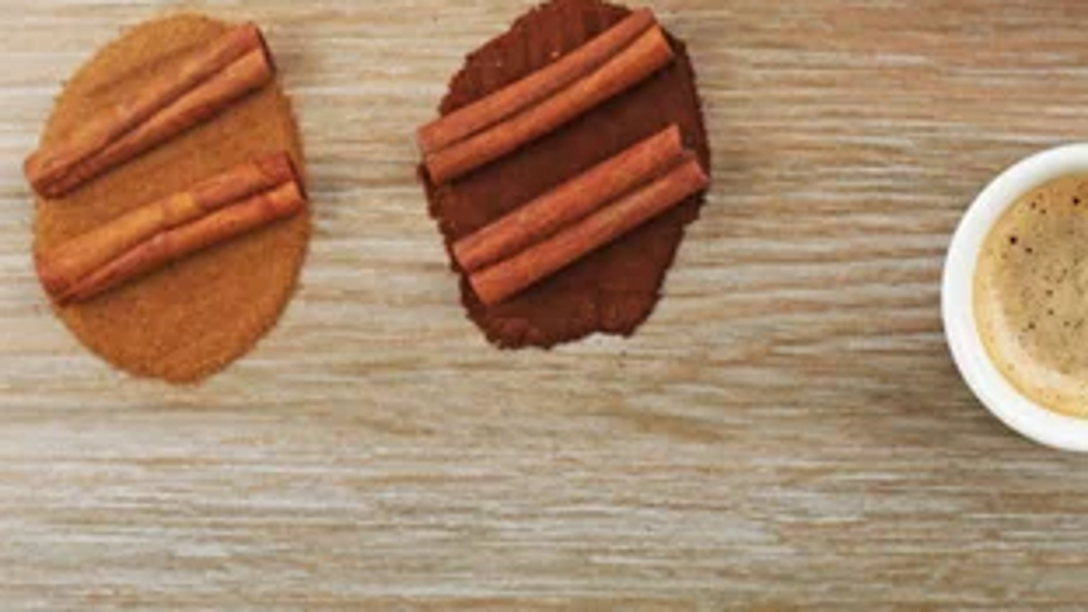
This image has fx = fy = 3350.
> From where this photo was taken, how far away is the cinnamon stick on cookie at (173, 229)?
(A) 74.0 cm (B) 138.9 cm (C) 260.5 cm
(A) 74.0 cm
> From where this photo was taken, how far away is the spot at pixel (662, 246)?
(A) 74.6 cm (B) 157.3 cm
(A) 74.6 cm
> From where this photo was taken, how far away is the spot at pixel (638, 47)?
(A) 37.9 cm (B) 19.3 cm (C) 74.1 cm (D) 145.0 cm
(C) 74.1 cm
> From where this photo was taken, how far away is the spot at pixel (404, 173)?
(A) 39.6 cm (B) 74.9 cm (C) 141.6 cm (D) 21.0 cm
(B) 74.9 cm
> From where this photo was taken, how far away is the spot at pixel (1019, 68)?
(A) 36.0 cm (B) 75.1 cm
(B) 75.1 cm
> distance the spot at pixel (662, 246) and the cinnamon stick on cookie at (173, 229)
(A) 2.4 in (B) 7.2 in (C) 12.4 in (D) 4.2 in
(D) 4.2 in
